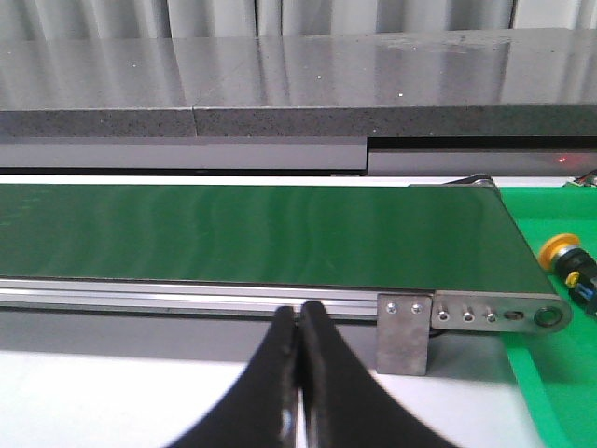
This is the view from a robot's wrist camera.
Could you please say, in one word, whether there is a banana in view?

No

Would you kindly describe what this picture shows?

A dark, blurred pointed gripper tip is in front of a dark green panel with a metal rail along its bottom edge, below a speckled grey slab, with an orange and black object on a bright green surface at the right.

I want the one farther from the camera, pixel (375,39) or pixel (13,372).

Pixel (375,39)

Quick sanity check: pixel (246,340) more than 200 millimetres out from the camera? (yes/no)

Yes

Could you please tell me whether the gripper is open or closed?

The gripper appears to be closed.

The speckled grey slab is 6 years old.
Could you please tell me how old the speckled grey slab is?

The speckled grey slab is 6 years old.

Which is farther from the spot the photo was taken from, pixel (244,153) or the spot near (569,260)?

Pixel (244,153)

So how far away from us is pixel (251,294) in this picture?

Approx. 287 millimetres

